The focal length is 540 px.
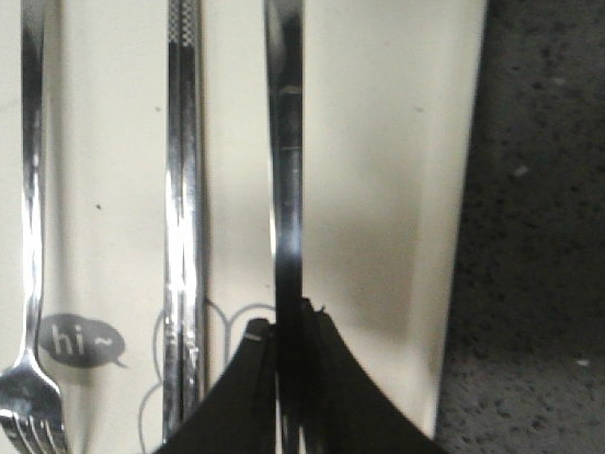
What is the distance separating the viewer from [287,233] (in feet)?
0.379

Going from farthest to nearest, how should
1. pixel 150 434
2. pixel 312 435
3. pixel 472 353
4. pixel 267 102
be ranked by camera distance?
pixel 150 434
pixel 472 353
pixel 267 102
pixel 312 435

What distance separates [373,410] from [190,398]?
10.9 cm

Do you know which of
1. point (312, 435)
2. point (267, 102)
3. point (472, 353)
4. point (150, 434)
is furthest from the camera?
point (150, 434)

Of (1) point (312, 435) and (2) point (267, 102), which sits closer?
(1) point (312, 435)

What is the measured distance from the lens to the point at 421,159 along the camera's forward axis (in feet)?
0.483

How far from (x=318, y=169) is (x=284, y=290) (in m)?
0.051

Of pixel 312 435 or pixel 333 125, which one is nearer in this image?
pixel 312 435

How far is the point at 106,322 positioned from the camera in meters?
0.175

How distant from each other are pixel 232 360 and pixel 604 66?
0.387ft

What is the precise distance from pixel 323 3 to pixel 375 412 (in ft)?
0.358

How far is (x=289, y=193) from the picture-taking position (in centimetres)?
11.5

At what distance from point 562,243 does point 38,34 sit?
161 mm

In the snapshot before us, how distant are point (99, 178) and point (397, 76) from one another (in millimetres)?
94

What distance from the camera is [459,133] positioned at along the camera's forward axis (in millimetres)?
140

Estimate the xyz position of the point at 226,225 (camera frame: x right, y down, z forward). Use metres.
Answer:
(-0.023, 0.000, 0.162)

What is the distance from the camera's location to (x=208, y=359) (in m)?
0.172

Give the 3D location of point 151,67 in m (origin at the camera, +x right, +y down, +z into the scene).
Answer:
(-0.044, -0.047, 0.156)

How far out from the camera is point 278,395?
0.367 ft

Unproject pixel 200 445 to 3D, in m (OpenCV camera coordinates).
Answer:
(-0.013, 0.028, 0.070)

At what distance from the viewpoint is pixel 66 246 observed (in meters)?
0.172

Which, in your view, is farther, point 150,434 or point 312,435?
point 150,434

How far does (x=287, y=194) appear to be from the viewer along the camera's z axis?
115mm
